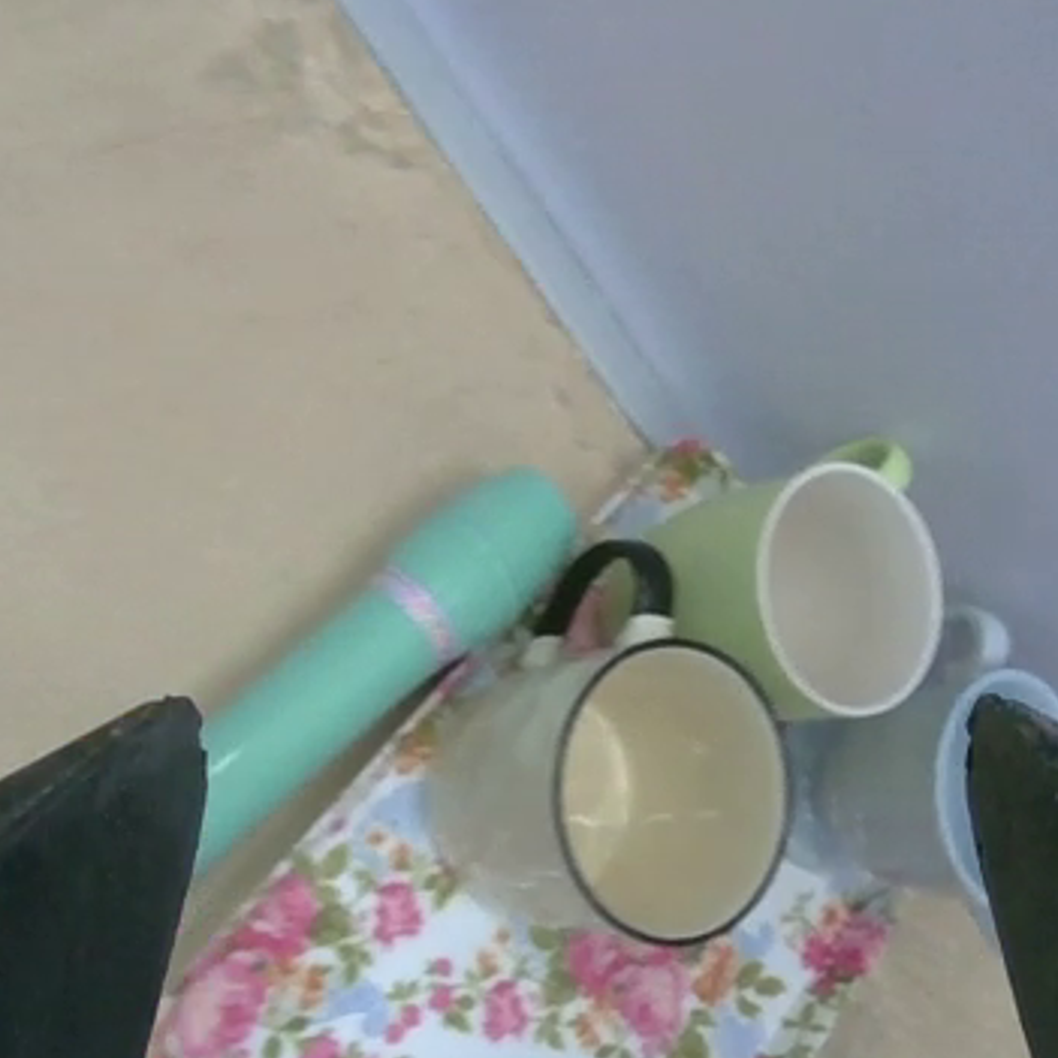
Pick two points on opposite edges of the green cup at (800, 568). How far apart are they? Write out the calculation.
Physical size ≈ 8.0 cm
Edges: (771, 479), (850, 717)
Size in the image = √((850 − 771)² + (717 − 479)²) = 251 px
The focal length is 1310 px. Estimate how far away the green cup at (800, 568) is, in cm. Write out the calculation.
Depth = focal length × physical size / size in the image = 1310 × 8.0 / 251 = 41.8 cm
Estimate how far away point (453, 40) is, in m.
0.474
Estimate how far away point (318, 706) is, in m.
0.383
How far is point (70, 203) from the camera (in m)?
0.391
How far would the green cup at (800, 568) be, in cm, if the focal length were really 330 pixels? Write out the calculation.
Depth = focal length × physical size / size in the image = 330 × 8.0 / 251 = 10.5 cm
